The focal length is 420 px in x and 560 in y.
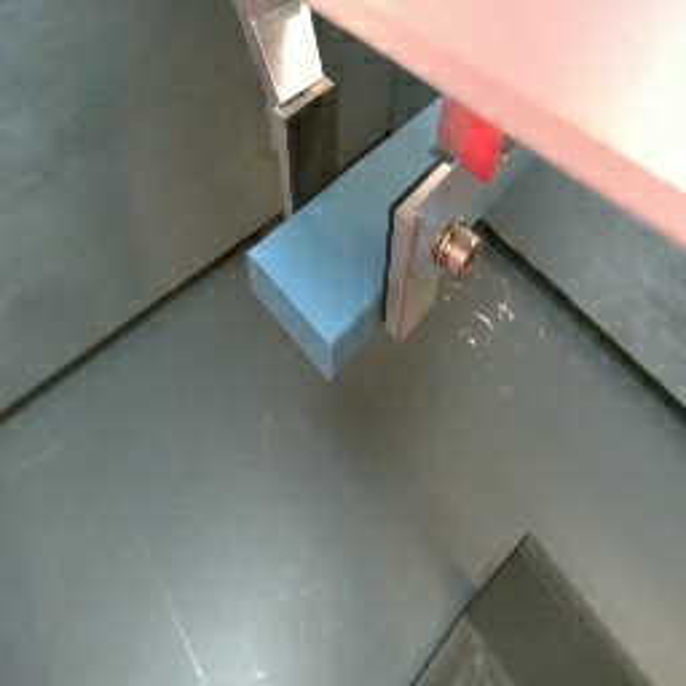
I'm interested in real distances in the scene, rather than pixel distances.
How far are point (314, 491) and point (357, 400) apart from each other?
0.05 metres

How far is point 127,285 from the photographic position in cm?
24.5

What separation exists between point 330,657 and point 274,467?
7.2 centimetres

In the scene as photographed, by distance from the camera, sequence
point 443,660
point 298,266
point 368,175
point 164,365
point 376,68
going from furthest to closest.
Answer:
point 376,68, point 164,365, point 443,660, point 368,175, point 298,266

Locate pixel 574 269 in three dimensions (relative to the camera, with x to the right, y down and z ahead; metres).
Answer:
(0.145, -0.033, 0.251)

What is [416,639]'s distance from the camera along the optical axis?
0.19m

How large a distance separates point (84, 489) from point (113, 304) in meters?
0.08

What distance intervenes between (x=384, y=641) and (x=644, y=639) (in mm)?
118

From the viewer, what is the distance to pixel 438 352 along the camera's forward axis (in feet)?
0.82

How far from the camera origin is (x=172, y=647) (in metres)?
0.18

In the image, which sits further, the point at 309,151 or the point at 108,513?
the point at 108,513

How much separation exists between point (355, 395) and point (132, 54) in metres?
0.19

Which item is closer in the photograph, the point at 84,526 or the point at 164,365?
the point at 84,526

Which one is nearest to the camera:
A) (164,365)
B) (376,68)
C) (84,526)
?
(84,526)

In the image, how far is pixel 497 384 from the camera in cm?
24.1

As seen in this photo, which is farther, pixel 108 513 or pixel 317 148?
pixel 108 513

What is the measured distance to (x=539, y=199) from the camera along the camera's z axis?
0.26 meters

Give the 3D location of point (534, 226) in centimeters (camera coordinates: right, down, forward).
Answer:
(12.6, -5.5, 26.3)

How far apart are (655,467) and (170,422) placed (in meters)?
0.26

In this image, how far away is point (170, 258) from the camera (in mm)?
254

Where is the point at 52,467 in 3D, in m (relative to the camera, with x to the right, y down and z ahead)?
(-0.149, 0.049, 0.218)

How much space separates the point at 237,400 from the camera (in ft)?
0.77

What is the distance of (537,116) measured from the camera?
63 mm
